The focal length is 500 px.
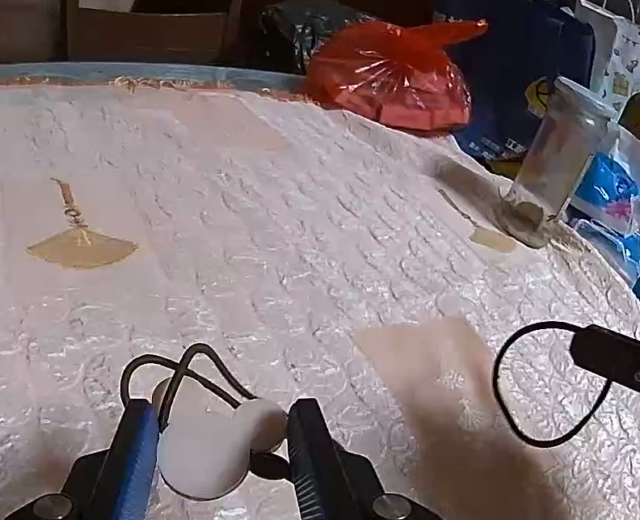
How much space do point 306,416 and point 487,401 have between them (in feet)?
0.738

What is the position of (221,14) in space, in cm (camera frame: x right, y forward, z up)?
(-18.8, 95.4, 52.6)

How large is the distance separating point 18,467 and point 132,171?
27.1 centimetres

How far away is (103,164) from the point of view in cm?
38.4

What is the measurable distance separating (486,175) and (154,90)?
0.418 metres

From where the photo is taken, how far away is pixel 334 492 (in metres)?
0.084

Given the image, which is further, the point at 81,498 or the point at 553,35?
the point at 553,35

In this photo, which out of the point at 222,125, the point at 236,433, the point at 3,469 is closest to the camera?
the point at 236,433

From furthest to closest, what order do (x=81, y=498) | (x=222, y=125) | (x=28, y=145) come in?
1. (x=222, y=125)
2. (x=28, y=145)
3. (x=81, y=498)

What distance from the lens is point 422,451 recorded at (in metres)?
0.254

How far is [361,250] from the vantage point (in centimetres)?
39.4

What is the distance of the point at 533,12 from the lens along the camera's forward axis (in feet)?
1.949

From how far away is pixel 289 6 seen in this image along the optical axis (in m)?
0.865

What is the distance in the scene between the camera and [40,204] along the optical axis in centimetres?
31.9

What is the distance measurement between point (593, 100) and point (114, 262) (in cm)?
44.3

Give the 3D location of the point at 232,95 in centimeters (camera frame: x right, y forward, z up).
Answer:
(-10.3, 58.6, 20.4)

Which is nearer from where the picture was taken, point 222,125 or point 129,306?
point 129,306

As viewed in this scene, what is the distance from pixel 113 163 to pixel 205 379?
233 millimetres

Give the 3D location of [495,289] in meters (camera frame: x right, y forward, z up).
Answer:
(0.154, 0.414, -0.023)

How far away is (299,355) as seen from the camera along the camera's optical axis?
0.933ft

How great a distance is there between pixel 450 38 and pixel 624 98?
1.335ft

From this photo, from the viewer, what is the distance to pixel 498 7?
0.644m
